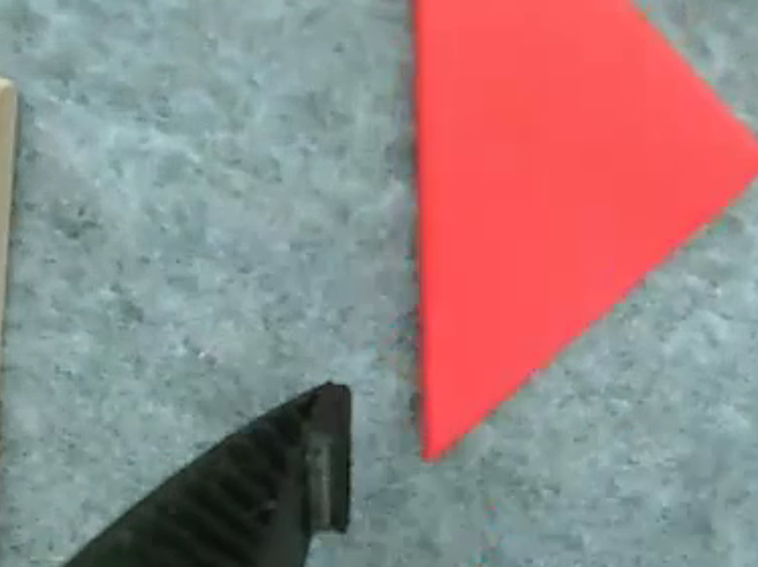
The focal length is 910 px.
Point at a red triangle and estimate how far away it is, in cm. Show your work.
Pixel: (578, 152)
Opposite edges: (417, 120), (729, 114)
Size in the image = sqrt((729 - 417)^2 + (120 - 114)^2) = 312 px
Actual size: about 4.3 cm
Depth = focal length * actual size / size in the image = 910 * 4.3 / 312 = 12.5 cm
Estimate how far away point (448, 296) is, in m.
0.134
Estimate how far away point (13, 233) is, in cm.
13.8
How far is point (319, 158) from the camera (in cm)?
13.4
